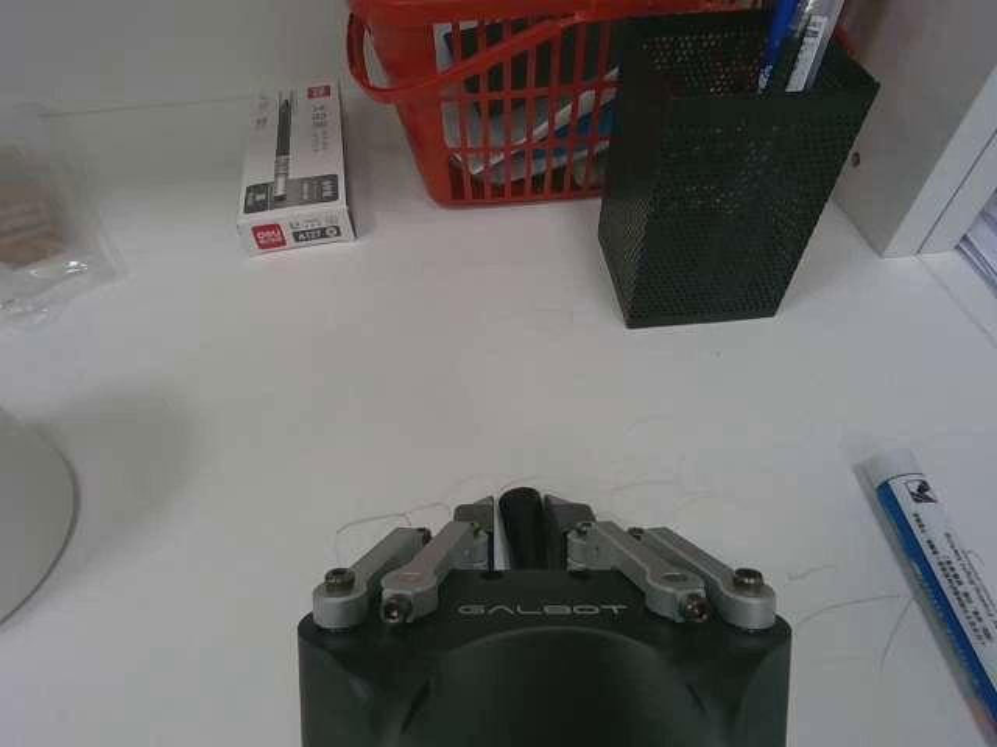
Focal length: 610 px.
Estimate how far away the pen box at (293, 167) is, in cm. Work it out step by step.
True size ≈ 5.4 cm
Edge pixels: (244, 174), (343, 162)
Apparent size = √((343 − 244)² + (174 − 162)²) = 100 px
Distance from the camera = focal length × true size / apparent size = 610 × 5.4 / 100 = 32.9 cm
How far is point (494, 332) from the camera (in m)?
0.283
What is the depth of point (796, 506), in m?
0.225
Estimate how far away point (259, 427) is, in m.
0.254
